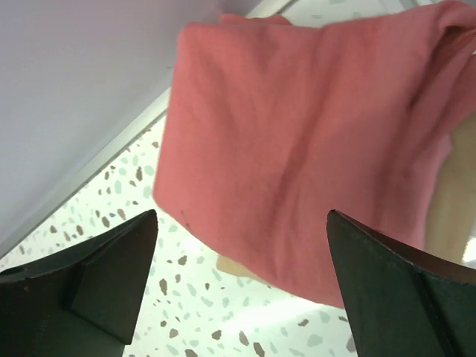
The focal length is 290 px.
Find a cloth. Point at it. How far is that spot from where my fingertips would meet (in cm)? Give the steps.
Where the fingertips would meet: pixel (241, 218), depth ≈ 14.9 cm
Cloth: pixel (296, 123), depth ≈ 23.8 cm
Ahead = object depth - fingertip depth = 23.8 - 14.9 = 8.9 cm
Right of the fingertips ≈ 4.4 cm
Down from the fingertips ≈ -6.7 cm
Straight-line distance = sqrt(ahead^2 + right^2 + down^2) = sqrt(8.9^2 + 4.4^2 + (-6.7)^2) = 12.0 cm
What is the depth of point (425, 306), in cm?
6.9
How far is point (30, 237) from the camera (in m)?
0.562
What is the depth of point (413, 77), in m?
0.202
